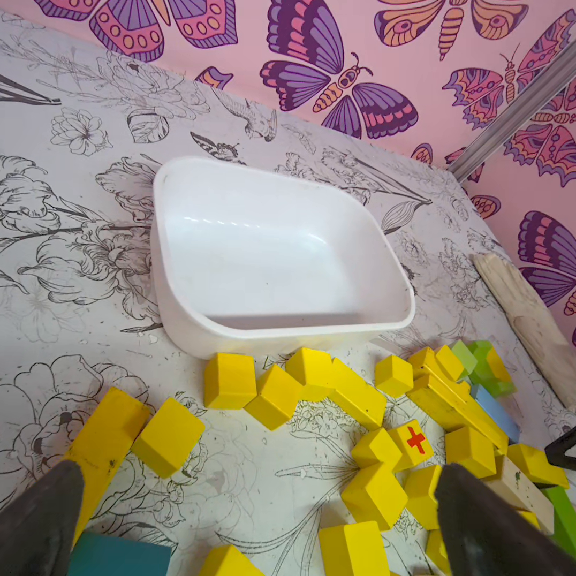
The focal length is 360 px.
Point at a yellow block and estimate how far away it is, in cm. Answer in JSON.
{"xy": [355, 562], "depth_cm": 22.3}
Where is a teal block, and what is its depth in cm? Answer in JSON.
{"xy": [116, 569], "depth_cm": 17.7}
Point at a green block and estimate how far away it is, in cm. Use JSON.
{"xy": [569, 536], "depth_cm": 31.8}
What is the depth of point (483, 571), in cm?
8.0
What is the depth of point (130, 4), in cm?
46.1
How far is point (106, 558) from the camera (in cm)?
18.1
